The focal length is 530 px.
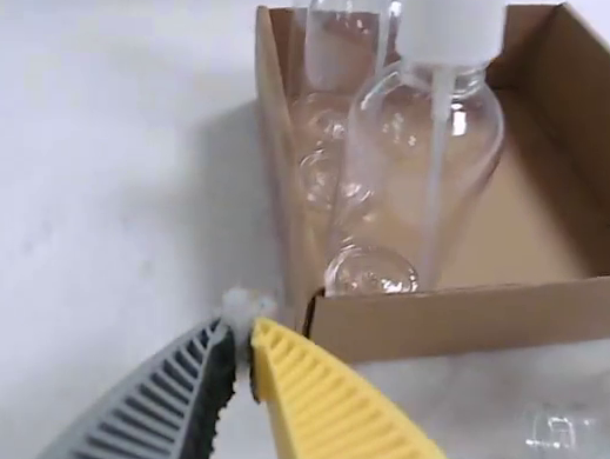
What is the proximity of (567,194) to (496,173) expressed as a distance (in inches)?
1.28

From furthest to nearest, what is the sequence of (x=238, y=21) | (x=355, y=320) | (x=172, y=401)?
(x=238, y=21) → (x=355, y=320) → (x=172, y=401)

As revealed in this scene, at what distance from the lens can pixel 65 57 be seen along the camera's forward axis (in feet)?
0.963

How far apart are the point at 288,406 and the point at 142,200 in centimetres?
15.4

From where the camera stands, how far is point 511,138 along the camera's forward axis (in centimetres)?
27.4

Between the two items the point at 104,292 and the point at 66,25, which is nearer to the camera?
the point at 104,292

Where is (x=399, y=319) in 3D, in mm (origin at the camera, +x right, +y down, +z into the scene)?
(30, 29, 175)

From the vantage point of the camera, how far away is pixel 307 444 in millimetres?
91

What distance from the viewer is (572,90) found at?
0.264 metres

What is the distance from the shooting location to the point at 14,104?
0.869ft

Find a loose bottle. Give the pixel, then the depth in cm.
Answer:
[589, 426], 18.4 cm

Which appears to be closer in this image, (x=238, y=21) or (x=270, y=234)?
(x=270, y=234)

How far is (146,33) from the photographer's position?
31.2 centimetres

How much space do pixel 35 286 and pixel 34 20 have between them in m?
0.198

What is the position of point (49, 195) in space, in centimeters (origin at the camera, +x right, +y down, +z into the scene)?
(-11.2, -1.5, 22.8)

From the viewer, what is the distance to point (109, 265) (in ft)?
0.683

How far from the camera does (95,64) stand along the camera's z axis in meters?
0.291

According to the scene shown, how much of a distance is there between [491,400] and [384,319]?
49 mm
